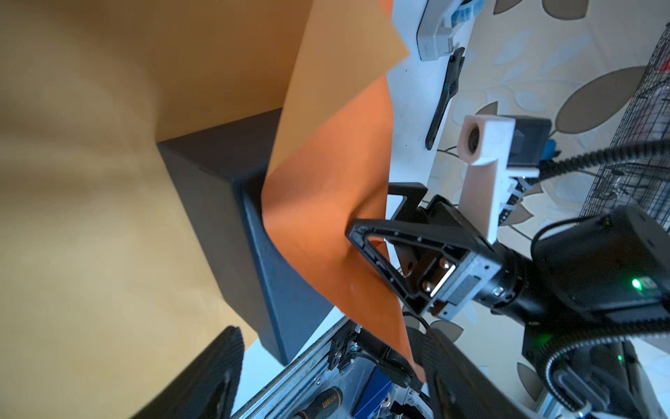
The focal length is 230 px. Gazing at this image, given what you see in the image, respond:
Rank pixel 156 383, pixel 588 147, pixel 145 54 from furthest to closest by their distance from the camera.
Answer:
pixel 588 147
pixel 156 383
pixel 145 54

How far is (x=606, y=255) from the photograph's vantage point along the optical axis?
16.4cm

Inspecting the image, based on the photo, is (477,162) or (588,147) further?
(588,147)

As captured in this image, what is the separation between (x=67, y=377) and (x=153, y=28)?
0.170 metres

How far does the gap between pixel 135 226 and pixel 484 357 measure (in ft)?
2.679

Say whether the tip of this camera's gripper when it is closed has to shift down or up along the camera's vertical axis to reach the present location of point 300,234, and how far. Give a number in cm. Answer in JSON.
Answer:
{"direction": "up", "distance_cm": 3.7}

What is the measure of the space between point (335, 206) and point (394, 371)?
38.8 cm

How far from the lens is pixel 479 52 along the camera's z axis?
58.9 cm

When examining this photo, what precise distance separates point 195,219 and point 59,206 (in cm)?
5.3

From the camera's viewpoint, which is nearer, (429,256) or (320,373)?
(429,256)

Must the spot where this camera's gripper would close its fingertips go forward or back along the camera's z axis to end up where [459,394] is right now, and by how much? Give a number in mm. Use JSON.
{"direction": "back", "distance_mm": 26}

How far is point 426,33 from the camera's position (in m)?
0.317

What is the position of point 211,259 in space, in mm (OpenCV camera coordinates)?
(-83, 32, 158)

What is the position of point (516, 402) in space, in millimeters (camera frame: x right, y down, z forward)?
(472, 468, 600)

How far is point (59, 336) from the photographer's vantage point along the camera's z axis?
11.4cm

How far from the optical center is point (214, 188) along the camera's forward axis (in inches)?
4.11

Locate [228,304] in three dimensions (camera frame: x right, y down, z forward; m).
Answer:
(-0.084, 0.072, 0.185)

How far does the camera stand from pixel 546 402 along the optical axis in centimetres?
55.4

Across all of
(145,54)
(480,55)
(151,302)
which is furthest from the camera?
(480,55)

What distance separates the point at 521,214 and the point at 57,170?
0.743m

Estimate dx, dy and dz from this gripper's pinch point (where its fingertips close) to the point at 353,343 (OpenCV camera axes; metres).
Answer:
(0.038, 0.196, 0.362)

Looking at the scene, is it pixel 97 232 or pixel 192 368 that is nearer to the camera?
pixel 192 368

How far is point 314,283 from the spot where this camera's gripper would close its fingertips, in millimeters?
41

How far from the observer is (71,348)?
0.390 feet

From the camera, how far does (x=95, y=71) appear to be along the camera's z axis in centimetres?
9.7

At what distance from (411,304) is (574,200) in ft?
1.953

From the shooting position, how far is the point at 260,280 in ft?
0.398
